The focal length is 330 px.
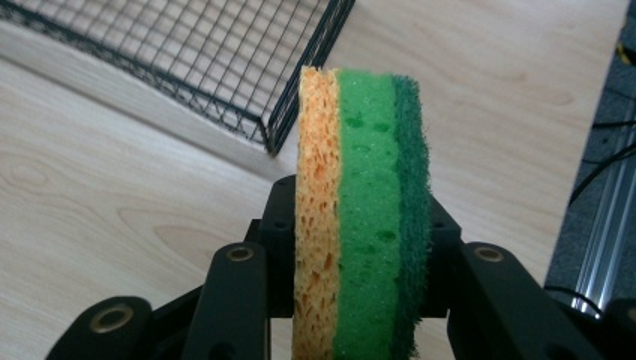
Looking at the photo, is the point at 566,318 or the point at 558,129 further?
the point at 558,129

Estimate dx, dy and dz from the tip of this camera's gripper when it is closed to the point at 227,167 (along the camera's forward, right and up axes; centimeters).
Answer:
(11.9, -7.3, 1.5)

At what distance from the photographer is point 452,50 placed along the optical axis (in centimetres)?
25.8

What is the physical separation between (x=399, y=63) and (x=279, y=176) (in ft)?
0.419

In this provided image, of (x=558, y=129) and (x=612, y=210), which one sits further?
(x=612, y=210)

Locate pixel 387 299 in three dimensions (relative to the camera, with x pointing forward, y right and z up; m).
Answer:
(0.063, 0.014, -0.023)

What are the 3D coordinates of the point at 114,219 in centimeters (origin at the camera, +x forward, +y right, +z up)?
(22.0, -13.7, -2.7)

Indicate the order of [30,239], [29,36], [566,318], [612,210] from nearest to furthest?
[566,318], [30,239], [29,36], [612,210]

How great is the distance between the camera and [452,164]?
0.797ft

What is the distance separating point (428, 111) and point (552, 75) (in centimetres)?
11.0

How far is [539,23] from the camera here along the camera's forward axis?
267 mm

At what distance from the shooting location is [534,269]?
0.774 feet

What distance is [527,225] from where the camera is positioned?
0.240 m

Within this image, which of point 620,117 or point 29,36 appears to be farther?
point 620,117

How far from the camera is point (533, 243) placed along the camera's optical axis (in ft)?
0.781

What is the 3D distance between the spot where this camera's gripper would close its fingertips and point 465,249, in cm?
4.7

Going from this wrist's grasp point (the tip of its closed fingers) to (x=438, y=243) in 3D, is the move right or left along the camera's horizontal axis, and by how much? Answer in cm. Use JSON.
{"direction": "right", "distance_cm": 1.9}

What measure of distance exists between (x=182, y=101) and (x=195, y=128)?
0.023 m

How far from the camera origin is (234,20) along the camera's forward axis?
248mm

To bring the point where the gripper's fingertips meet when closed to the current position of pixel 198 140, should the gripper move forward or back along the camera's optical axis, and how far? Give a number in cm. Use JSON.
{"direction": "forward", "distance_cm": 12.0}

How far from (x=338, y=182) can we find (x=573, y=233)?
1.113m

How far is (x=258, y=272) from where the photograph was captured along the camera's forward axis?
0.066 m

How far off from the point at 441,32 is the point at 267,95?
0.148 metres

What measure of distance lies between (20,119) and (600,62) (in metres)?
0.444

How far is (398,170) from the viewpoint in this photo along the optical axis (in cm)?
6.5

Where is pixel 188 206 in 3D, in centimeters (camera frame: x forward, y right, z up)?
(22.5, -8.9, -1.8)

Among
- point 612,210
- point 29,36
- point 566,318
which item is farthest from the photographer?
point 612,210
